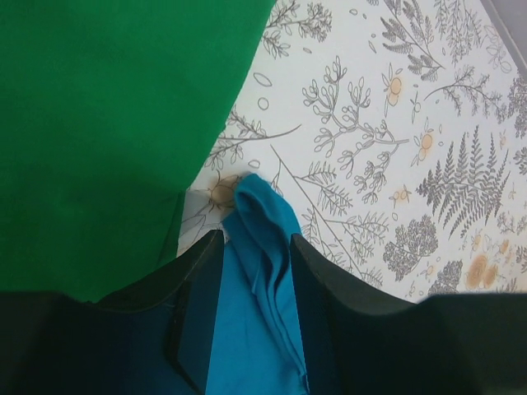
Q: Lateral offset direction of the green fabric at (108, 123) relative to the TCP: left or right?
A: To bring the tool in line with the green fabric at (108, 123), nudge it left.
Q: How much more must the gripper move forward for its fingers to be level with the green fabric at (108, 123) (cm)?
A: The fingertips would draw level with the green fabric at (108, 123) after a forward move of 0.8 centimetres.
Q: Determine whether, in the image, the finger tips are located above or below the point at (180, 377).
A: The finger tips appear above the point at (180, 377) in the image.
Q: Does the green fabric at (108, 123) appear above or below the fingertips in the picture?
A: The green fabric at (108, 123) appears above the fingertips in the picture.
